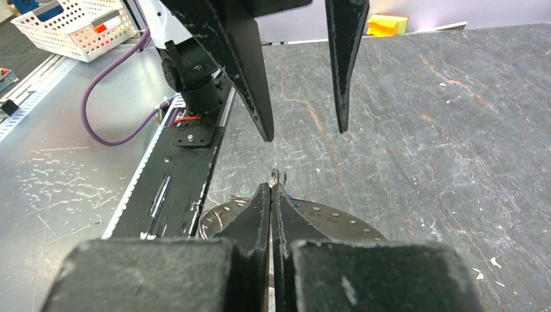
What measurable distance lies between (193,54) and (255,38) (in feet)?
0.920

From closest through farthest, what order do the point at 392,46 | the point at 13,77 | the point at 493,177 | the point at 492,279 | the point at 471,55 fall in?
the point at 492,279
the point at 493,177
the point at 471,55
the point at 392,46
the point at 13,77

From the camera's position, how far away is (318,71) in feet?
1.862

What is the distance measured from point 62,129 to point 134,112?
14.5 centimetres

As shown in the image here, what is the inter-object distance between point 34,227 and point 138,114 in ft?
0.836

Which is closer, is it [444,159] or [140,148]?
[444,159]

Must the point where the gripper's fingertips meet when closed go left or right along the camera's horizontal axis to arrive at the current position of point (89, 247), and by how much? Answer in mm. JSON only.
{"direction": "left", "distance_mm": 20}

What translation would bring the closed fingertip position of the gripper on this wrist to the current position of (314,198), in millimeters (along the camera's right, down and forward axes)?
(56, 40, 233)

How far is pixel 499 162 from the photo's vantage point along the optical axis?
0.378m

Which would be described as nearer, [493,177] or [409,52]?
[493,177]

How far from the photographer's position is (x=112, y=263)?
0.104 ft

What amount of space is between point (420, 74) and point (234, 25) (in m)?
0.491

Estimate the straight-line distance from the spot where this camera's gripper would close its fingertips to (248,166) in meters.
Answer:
0.287

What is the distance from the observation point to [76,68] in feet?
2.349

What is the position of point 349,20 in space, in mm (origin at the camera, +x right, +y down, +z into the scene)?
(32, -59, 120)

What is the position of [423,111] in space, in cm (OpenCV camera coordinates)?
(24.5, -7.4, 45.7)

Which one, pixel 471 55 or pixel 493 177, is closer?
pixel 493 177

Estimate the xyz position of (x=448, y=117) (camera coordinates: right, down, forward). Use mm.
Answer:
(276, -63, 443)

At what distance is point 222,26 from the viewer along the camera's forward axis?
12.5 cm

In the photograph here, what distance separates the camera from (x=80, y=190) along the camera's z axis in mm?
446

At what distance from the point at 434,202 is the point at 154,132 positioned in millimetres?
464

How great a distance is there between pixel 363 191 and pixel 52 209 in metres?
0.464

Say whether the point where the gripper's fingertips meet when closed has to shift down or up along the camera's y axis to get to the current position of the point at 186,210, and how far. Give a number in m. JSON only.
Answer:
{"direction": "down", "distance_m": 0.059}

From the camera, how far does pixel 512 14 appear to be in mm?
628

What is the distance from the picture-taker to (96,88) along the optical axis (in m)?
0.644

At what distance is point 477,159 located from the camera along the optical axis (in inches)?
15.19

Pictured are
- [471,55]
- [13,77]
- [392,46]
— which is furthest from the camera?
[13,77]
